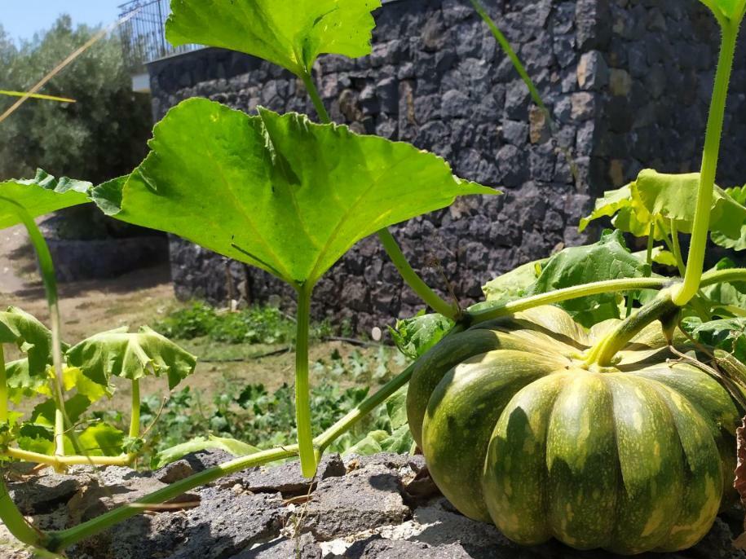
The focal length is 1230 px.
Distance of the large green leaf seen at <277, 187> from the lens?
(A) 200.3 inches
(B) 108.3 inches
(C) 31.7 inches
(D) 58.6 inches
C
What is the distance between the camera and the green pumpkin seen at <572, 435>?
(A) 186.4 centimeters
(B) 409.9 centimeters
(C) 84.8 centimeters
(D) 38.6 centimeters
C
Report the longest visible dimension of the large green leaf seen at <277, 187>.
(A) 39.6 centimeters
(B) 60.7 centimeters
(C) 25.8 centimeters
C
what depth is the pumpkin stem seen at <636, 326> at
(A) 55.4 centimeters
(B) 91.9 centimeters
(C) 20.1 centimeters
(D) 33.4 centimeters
B
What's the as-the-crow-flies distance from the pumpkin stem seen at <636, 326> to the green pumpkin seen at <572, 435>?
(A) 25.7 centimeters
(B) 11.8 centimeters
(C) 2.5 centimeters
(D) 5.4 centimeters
B
